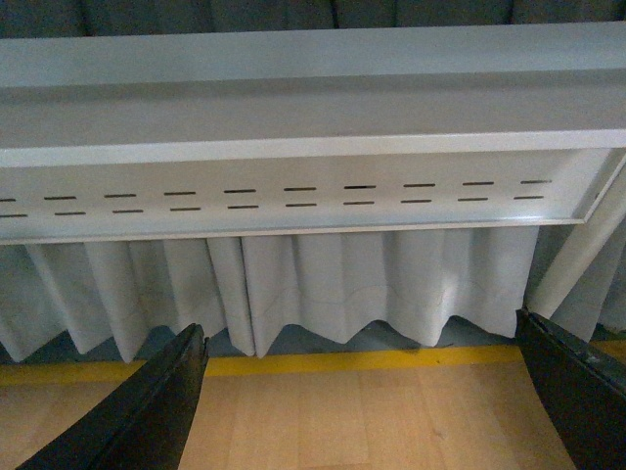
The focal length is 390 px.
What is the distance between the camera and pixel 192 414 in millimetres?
90

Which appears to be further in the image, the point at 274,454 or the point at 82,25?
the point at 274,454

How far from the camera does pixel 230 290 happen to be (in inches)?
26.74

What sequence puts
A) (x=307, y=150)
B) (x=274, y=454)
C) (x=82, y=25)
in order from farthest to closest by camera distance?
(x=274, y=454) → (x=82, y=25) → (x=307, y=150)

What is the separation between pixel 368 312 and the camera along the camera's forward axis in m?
0.735

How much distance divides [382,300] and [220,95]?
47.1cm

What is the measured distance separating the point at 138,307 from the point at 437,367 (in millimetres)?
580

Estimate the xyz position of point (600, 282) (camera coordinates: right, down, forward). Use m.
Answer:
(0.523, 0.078, 0.704)

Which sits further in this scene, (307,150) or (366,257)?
(366,257)

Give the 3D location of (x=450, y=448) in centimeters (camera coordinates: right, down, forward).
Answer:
(22.7, 34.7, 64.0)

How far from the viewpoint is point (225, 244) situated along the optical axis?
63.3cm

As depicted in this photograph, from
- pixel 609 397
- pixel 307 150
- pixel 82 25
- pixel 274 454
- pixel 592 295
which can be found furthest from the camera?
pixel 592 295

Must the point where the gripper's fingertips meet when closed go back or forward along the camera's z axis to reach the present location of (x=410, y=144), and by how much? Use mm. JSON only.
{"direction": "forward", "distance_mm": 318}

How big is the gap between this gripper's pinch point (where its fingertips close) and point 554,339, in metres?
0.047

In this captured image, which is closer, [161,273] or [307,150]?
[307,150]

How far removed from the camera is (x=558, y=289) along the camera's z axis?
2.215 feet

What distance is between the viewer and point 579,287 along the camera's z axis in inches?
28.59

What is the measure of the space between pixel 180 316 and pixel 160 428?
0.686 m

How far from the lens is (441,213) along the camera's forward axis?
22.95 inches

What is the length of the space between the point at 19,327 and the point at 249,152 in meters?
0.595

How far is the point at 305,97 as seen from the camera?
49.2cm

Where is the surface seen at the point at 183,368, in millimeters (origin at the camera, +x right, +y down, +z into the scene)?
(-28, 28, 84)

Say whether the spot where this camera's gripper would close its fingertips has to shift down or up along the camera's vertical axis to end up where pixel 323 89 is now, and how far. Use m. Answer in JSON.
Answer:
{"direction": "up", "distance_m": 0.217}

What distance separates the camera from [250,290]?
2.195 ft

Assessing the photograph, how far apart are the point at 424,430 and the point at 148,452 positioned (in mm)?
692

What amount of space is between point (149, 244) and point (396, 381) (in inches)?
20.69

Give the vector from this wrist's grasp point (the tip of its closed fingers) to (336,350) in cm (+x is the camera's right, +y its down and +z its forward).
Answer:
(4.0, 20.5, 70.4)
